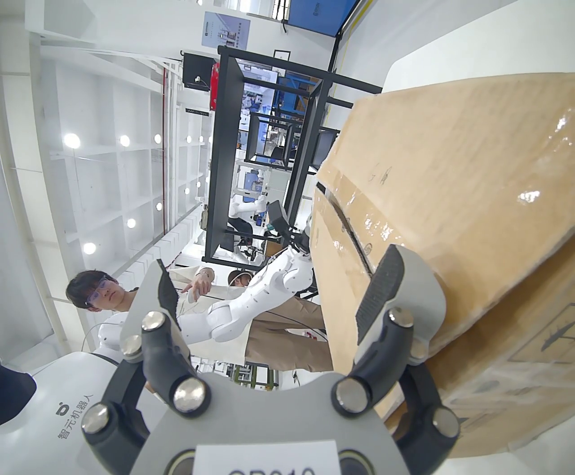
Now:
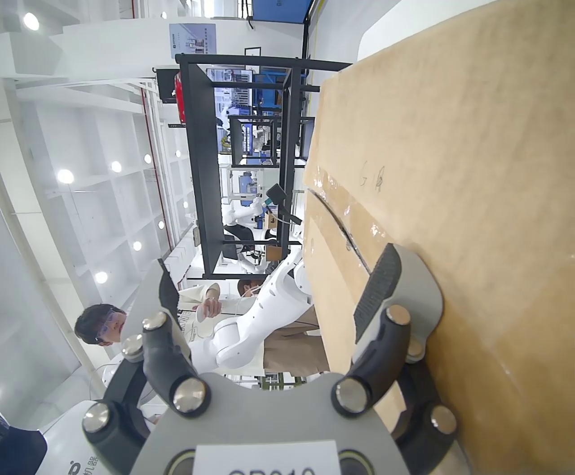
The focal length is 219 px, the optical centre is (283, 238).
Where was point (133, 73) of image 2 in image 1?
[159, 52]
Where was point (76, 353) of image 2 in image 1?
[51, 320]
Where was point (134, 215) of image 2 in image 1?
[133, 191]
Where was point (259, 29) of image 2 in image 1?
[292, 34]
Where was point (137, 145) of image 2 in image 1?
[149, 124]
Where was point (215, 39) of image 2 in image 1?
[248, 35]
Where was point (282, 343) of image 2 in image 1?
[266, 335]
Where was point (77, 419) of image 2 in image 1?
[68, 371]
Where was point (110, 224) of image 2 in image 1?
[108, 196]
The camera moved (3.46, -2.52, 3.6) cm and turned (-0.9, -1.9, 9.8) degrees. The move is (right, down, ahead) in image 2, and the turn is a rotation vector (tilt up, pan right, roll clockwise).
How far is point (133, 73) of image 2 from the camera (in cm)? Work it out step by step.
Match in image 1: (159, 52)
Lens distortion: too large to triangulate
Depth by eye ≈ 308.4 cm
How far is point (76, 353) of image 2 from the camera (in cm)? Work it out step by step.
Match in image 1: (51, 320)
Lens distortion: too large to triangulate
Depth by eye ≈ 360.9 cm
